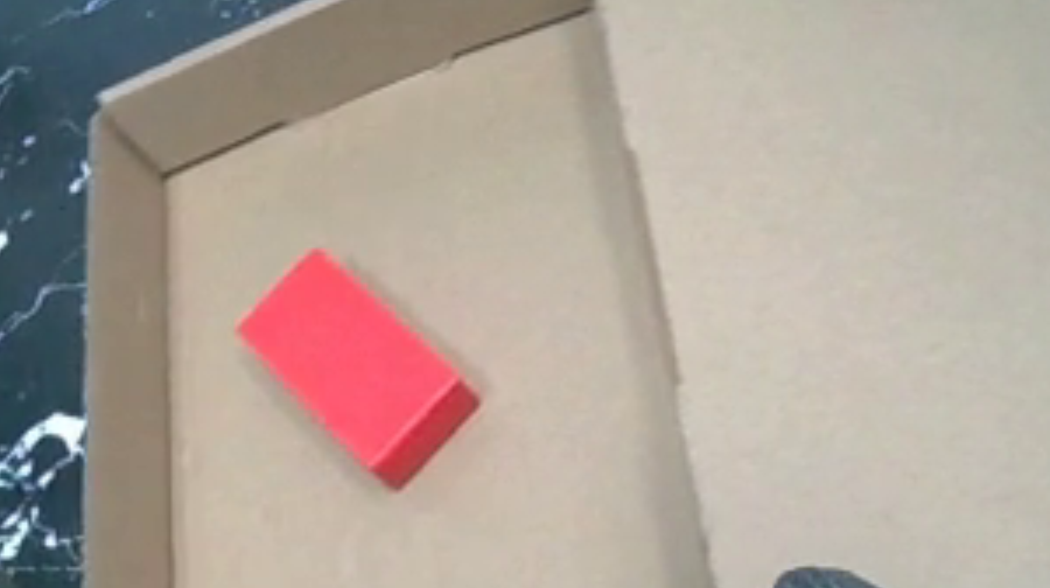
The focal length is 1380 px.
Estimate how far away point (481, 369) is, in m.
0.32
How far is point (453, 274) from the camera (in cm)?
33.0
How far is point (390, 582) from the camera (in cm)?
30.7
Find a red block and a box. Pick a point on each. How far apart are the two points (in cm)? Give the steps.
Red block: pixel (348, 358), depth ≈ 31.7 cm
Box: pixel (999, 187), depth ≈ 26.0 cm
Gap across the image ≈ 13.1 cm
Depth gap = 31.7 − 26.0 = 5.7 cm
Total distance = √(gap across the image² + depth gap²) = √(13.1² + 5.7²) = 14.3 cm
